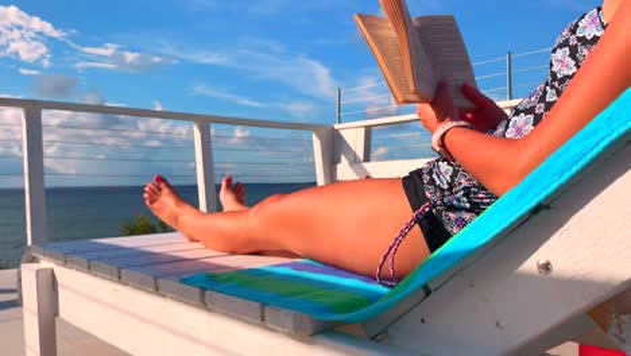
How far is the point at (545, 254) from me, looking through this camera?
It's about 1.18 m away.

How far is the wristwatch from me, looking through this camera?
It's about 1.39 m away.

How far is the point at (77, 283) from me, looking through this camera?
It's about 2.01 m away.

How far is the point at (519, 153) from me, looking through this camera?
It's about 1.29 m away.

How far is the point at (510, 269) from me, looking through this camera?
It's about 1.20 m away.

